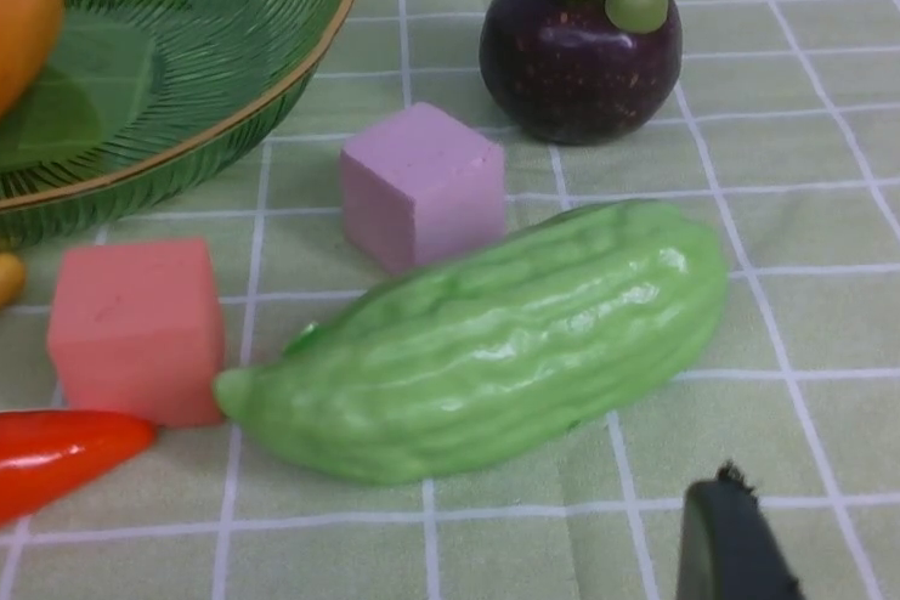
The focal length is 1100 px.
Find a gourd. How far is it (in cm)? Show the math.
Position in the image: (514, 339)
Endpoints: (259, 445), (724, 259)
Apparent size = √((724 - 259)² + (445 - 259)²) = 501 px
Actual size ≈ 12.2 cm
Depth = focal length × actual size / apparent size = 1100 × 12.2 / 501 = 26.8 cm
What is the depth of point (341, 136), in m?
0.383
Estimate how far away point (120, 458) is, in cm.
27.7
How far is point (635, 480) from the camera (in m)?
0.270
